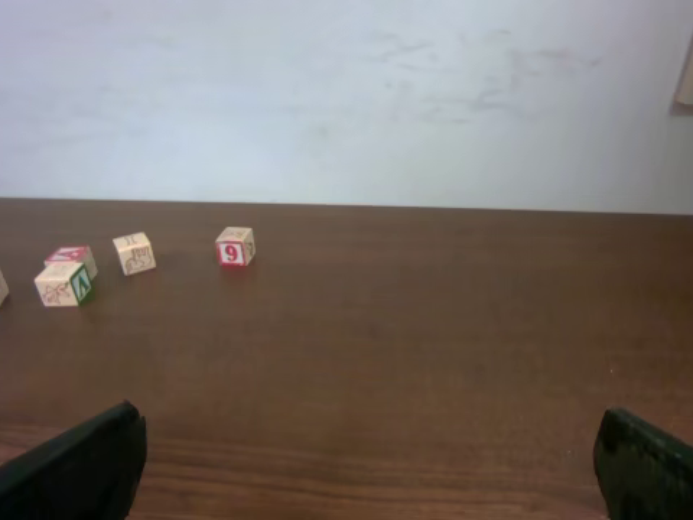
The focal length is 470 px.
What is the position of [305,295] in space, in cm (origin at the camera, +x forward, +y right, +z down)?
(44.8, -3.8, 3.4)

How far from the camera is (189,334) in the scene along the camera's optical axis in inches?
15.69

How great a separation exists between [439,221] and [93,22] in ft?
1.536

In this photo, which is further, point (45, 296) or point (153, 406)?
point (45, 296)

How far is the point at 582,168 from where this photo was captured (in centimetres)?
57.8

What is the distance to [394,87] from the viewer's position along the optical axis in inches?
21.74

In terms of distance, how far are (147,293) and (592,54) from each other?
54.0 cm

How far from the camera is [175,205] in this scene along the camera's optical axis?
63.7cm

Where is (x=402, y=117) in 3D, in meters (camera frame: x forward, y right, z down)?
(0.569, 0.069, -0.174)

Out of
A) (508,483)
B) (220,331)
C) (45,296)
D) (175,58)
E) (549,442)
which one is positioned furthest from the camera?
(175,58)

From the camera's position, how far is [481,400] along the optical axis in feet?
1.073

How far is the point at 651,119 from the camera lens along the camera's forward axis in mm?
541

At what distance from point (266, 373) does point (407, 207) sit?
341 millimetres

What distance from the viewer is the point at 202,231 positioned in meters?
0.570

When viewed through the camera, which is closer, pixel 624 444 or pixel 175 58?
pixel 624 444

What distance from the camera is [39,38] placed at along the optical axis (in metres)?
0.564

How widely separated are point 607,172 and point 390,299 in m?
0.355
